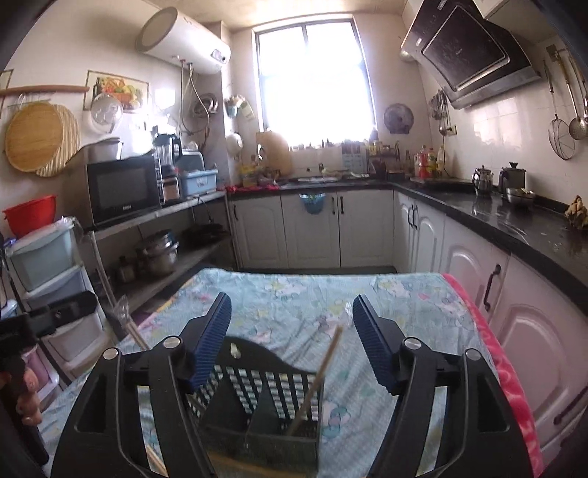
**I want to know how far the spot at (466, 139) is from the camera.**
Around 108.0 cm.

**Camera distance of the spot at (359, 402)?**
I'd say 24.5 cm.

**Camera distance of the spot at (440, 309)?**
The depth is 39.1 cm.

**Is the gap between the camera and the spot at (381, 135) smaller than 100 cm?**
Nope

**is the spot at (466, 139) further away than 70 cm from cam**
Yep

